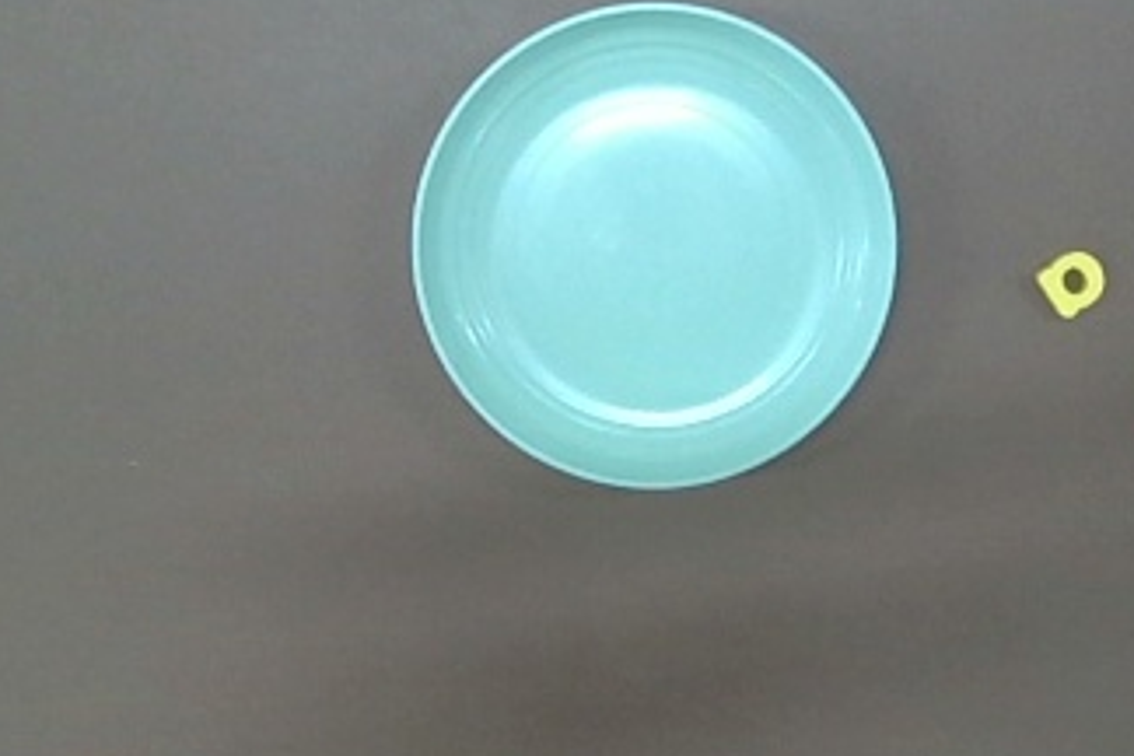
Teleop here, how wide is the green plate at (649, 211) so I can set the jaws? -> 7.7 in
